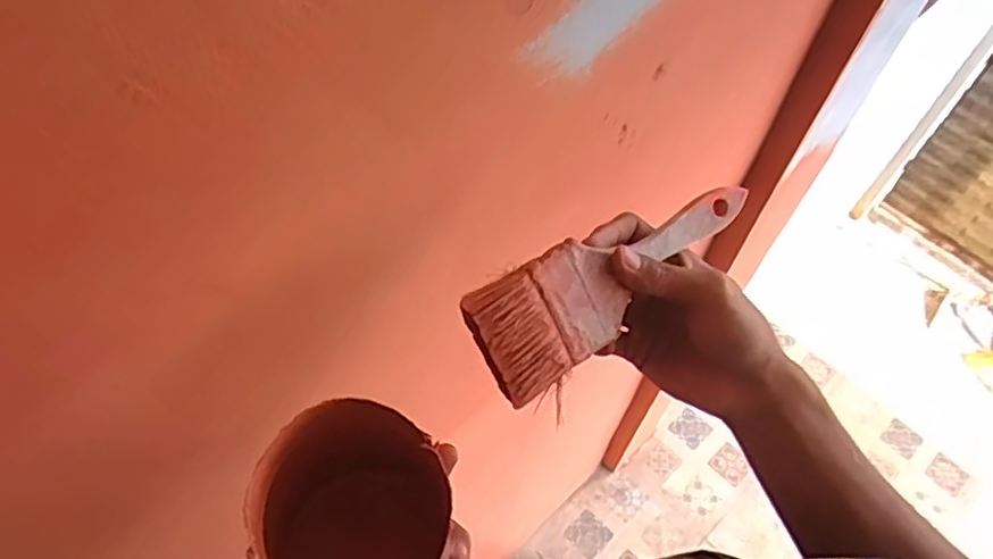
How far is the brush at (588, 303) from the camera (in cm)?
41.2
